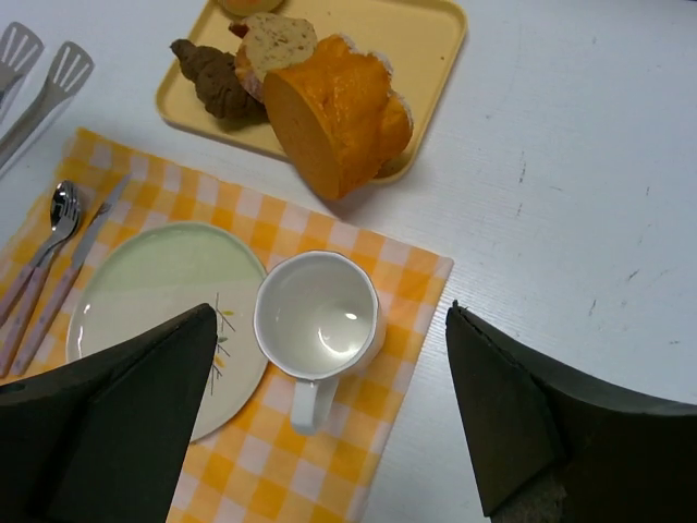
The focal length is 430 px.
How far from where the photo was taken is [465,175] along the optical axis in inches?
15.79

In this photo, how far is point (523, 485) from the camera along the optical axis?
8.6 centimetres

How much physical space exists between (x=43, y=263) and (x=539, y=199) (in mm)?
503

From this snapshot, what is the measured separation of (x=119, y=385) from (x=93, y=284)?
1.320ft

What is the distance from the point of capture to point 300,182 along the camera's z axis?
43.1cm

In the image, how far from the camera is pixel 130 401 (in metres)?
0.090

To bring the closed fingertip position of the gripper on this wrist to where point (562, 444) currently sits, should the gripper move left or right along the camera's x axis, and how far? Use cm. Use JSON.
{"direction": "right", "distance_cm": 4.2}

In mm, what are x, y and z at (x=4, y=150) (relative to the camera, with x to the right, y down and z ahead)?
(-419, -143, 513)

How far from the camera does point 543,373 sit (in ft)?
0.288

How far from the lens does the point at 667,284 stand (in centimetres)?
34.5

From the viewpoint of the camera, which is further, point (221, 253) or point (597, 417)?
point (221, 253)

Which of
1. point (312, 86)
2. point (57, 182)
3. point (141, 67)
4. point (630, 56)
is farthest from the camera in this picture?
point (141, 67)

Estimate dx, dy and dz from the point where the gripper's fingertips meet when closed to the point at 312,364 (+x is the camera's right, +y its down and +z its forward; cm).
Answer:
(-2.1, 5.5, 16.9)

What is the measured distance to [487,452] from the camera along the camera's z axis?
4.20 inches

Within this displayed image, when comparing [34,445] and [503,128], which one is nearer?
[34,445]

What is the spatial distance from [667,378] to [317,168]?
0.324 m

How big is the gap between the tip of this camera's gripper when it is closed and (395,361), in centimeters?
22.6

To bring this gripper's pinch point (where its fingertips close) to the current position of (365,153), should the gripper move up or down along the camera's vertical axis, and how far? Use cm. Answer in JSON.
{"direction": "up", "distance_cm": 10.8}

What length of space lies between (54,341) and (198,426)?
0.183m

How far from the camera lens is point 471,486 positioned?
1.082 feet

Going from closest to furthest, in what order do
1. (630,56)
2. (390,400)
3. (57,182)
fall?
(390,400) < (630,56) < (57,182)

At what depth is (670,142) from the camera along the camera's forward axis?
37.6 centimetres

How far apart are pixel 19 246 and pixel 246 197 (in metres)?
0.268

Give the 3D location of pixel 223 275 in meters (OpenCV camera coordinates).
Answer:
(-0.120, 0.007, 0.409)

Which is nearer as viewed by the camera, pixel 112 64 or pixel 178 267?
pixel 178 267

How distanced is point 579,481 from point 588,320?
1.063ft

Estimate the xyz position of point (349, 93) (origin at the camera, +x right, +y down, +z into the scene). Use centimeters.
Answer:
(0.0, -13.2, 32.1)
